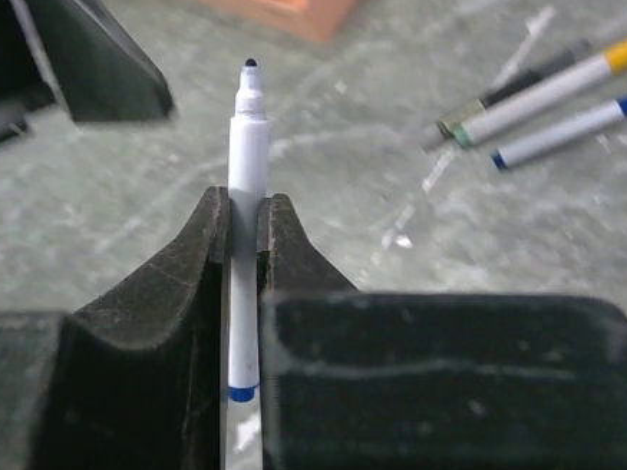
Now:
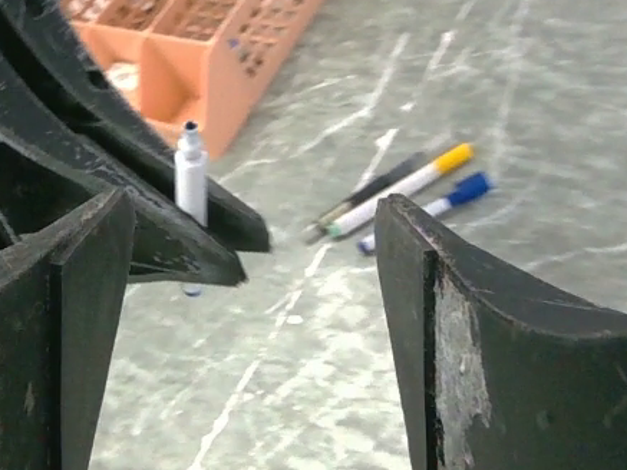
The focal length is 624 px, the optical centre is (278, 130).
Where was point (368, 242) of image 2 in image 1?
[505, 154]
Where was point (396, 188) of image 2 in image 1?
[547, 86]
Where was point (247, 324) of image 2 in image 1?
[346, 241]
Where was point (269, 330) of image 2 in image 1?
[371, 251]
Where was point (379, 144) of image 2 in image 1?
[529, 27]
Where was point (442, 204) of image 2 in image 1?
[615, 109]
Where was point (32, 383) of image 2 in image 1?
on the gripper
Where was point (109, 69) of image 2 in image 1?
out of view
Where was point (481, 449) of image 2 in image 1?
on the gripper
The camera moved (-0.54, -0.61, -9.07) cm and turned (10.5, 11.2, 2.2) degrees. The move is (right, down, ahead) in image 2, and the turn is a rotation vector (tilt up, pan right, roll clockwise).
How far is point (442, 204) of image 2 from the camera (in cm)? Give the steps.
In image 1: (615, 109)
Lens distortion: small
Without the rotation = (615, 109) rotated by (-10.5, -11.2, -2.2) degrees = (474, 212)
Shift in x = 474 − 442 = 32 px
Pixels from centre = 474 − 278 = 196 px
Depth = (focal length × move right − pixels from centre × move ahead) ÷ shift = (624 × (-0.54) − 196 × (-9.07)) ÷ 32 = (-336.96 − (-1777.72)) ÷ 32 = 1440.76 ÷ 32 = 45.0 cm
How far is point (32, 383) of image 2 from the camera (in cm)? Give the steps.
In image 1: it moves with the camera, so can't triangulate
Depth ≈ 8.6 cm
